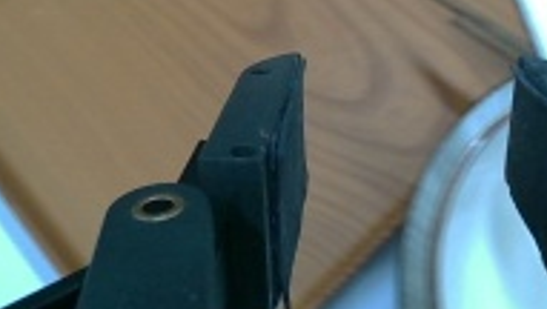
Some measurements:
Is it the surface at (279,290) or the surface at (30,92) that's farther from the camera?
the surface at (30,92)
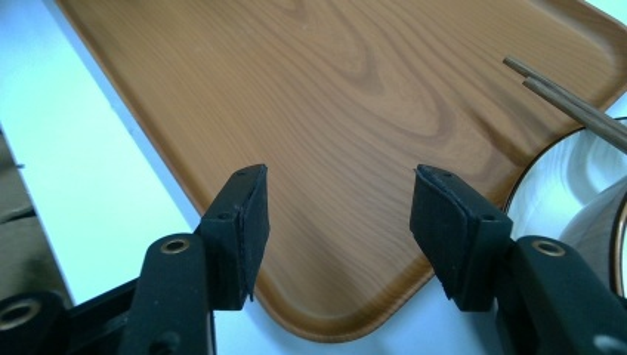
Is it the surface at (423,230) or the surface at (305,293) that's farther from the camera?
the surface at (305,293)
